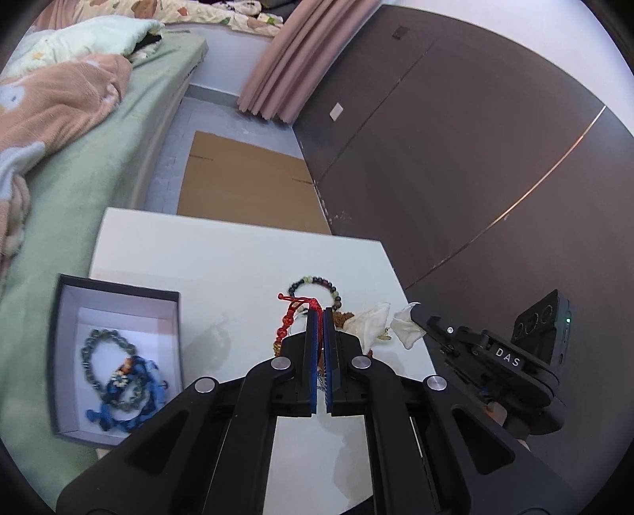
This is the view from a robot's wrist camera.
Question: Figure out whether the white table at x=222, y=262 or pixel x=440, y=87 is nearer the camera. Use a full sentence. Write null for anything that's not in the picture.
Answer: Of pixel x=440, y=87 and the white table at x=222, y=262, nearest the camera position is the white table at x=222, y=262.

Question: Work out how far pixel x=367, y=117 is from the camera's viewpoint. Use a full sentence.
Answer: The depth of pixel x=367, y=117 is 101.9 centimeters.

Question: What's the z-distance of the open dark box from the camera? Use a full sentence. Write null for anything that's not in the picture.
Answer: As far as I can tell, the open dark box is 14.1 centimeters from the camera.

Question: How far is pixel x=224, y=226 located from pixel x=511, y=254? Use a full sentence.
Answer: A string stretched from pixel x=224, y=226 to pixel x=511, y=254 would measure 68.8 centimeters.

